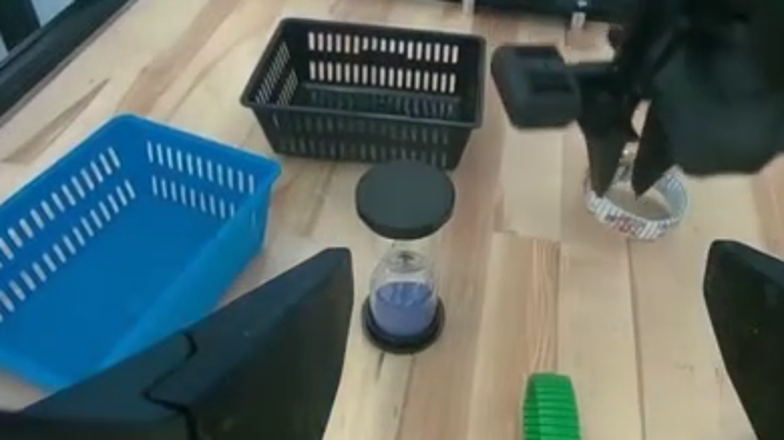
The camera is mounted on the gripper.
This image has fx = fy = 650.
**For the sand timer to switch to the other side of the gripper, must it move right or left in the camera's view? Format: JSON**
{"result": "right"}

**Looking through the wrist camera, on which side of the gripper would you not find the sand timer: right or left? Format: JSON**
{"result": "right"}

**To move the blue basket at [105, 258] farther from the middle of the picture, which way would it have to go, right or left? Format: JSON**
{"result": "left"}

